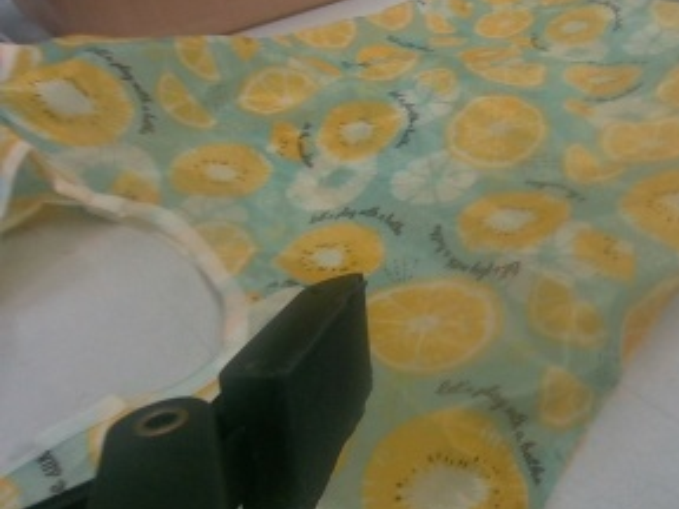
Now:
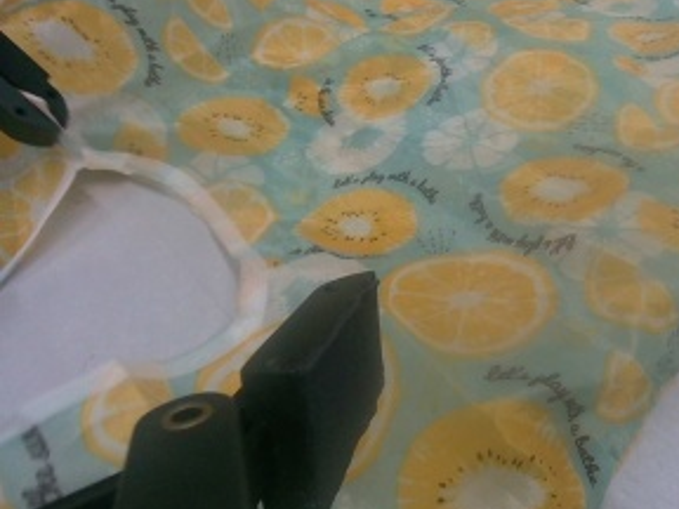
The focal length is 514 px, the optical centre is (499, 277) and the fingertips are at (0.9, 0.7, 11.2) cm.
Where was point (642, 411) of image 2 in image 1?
[584, 419]
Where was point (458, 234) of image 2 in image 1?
[420, 262]
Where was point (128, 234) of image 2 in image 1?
[121, 273]
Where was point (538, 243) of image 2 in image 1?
[489, 270]
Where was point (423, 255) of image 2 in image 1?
[388, 283]
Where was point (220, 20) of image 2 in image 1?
[208, 72]
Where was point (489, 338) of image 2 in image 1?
[442, 357]
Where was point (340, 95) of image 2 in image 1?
[318, 139]
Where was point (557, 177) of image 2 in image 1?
[508, 209]
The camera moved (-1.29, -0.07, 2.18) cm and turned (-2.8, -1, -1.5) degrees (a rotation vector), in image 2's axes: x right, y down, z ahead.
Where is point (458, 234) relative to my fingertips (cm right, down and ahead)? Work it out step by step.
In image 1: (420, 262)
Lens distortion: small
Corrected for the turn = (420, 262) rotated by (2.8, 1, 1.5) degrees = (430, 235)
Parallax in x = 430 - 458 = -28 px
Pixels from centre = 430 - 499 = -69 px
Depth = (focal length * move right - pixels from centre * move ahead) / parallax = (514 * (-1.29) - (-69) * 2.18) / (-28) = (-663.06 - (-150.42)) / (-28) = -512.64 / (-28) = 18.3 cm
Right of the camera = (x - centre x) * depth / focal length = (458 - 499) * 18.3 / 514 = -1.5 cm
Down from the camera = (y - centre y) * depth / focal length = (234 - 277) * 18.3 / 514 = -1.5 cm
From the fingertips = (right, down, depth) - fingertips = (-1.5, -1.5, 18.3) - (0.9, 0.7, 11.2) = (-2.4, -2.2, 7.1) cm
Between the fingers? no
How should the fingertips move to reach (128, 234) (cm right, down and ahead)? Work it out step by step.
In image 1: (121, 273)
Lens distortion: small
Corrected for the turn = (121, 273) rotated by (2.8, 1, 1.5) degrees = (134, 238)
Parallax in x = 134 - 128 = 6 px, too small to triangulate
Depth by eye ≈ 20.3 cm
Right of the camera = (x - centre x) * depth / focal length = (128 - 499) * 20.3 / 514 = -14.7 cm
Down from the camera = (y - centre y) * depth / focal length = (234 - 277) * 20.3 / 514 = -1.7 cm
From the fingertips = (right, down, depth) - fingertips = (-14.7, -1.7, 20.3) - (0.9, 0.7, 11.2) = (-15.6, -2.4, 9.1) cm
Between the fingers? no
